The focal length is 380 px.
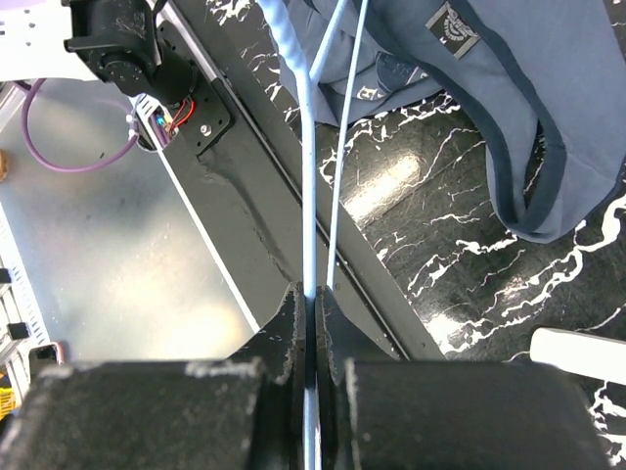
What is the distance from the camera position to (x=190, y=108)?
487 mm

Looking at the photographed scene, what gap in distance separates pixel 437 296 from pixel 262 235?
0.202 metres

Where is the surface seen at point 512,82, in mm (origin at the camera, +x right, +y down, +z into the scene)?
(159, -127, 309)

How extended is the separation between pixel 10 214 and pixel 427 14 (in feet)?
2.398

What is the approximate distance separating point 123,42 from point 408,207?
1.049 ft

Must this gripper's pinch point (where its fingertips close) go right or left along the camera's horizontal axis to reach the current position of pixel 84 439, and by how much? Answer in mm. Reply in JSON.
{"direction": "left", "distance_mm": 16}

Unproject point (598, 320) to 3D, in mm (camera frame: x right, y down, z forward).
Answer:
(228, 66, 307)

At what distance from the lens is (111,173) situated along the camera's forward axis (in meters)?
0.558

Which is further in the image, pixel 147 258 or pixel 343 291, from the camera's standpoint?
pixel 147 258

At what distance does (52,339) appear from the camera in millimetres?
592

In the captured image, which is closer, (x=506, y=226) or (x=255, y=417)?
(x=255, y=417)

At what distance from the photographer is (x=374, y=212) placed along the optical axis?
15.40 inches

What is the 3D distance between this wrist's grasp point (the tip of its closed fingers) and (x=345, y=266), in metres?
0.256

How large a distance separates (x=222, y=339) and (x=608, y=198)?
0.410m

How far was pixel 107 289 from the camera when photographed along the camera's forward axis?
547 millimetres

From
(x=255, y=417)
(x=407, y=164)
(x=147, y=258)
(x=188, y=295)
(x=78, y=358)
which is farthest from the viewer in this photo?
(x=78, y=358)

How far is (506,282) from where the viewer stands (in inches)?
13.24

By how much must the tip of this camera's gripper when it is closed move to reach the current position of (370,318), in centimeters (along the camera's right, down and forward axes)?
(5.5, 6.0, 23.5)

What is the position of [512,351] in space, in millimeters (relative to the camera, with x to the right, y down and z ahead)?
(170, 97, 331)

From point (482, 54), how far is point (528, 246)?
167 millimetres

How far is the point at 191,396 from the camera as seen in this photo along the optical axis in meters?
0.032

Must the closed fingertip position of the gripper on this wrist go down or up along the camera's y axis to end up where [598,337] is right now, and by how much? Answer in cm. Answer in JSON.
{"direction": "down", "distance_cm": 5.9}

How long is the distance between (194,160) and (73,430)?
0.494 meters

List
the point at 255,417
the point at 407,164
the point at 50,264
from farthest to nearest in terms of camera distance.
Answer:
the point at 50,264
the point at 407,164
the point at 255,417

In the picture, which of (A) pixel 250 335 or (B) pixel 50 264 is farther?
(B) pixel 50 264

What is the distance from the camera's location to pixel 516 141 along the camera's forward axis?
12.40 inches

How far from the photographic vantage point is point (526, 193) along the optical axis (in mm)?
331
